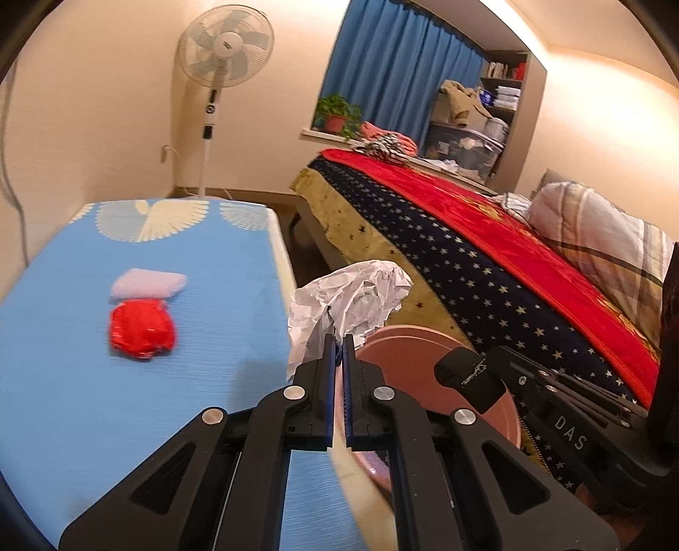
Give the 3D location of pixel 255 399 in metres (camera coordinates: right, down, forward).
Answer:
(-0.072, 0.105, 0.198)

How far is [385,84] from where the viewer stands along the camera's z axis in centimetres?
185.1

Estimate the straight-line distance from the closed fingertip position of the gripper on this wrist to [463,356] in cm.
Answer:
10.9

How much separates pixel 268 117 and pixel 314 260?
88.8 cm

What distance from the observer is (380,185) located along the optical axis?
0.614 m

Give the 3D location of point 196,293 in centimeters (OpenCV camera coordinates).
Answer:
(-17.6, 2.1, 28.8)

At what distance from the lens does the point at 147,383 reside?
173 mm

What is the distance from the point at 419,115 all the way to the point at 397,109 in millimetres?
277

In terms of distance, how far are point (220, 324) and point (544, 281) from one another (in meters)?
0.430

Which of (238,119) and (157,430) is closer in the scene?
(157,430)

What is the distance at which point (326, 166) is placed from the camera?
934mm

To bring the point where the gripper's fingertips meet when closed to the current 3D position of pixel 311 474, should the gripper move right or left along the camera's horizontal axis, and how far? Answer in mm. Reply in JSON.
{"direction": "left", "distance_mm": 20}

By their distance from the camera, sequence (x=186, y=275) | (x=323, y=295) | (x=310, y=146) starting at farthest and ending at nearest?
(x=310, y=146), (x=186, y=275), (x=323, y=295)

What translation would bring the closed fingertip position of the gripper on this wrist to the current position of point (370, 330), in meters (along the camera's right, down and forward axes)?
(0.017, -0.006, 0.008)

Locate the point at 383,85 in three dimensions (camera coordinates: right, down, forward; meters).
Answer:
(0.397, -1.722, 1.869)

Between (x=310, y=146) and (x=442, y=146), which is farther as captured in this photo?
(x=442, y=146)

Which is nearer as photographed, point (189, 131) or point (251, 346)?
point (251, 346)

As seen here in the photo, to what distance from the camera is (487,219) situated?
0.486 m

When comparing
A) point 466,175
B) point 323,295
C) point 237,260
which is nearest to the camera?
point 323,295

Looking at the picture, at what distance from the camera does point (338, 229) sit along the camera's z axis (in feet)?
2.501

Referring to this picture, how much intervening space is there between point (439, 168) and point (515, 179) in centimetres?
107.7

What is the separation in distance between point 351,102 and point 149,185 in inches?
69.04

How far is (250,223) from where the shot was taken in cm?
45.3

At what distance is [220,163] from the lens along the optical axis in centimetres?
129.6

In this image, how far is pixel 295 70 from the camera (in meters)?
1.130

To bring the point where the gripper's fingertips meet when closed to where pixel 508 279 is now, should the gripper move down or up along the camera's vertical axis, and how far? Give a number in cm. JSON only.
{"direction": "up", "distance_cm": 3.0}

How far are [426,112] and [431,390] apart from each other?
101.55 inches
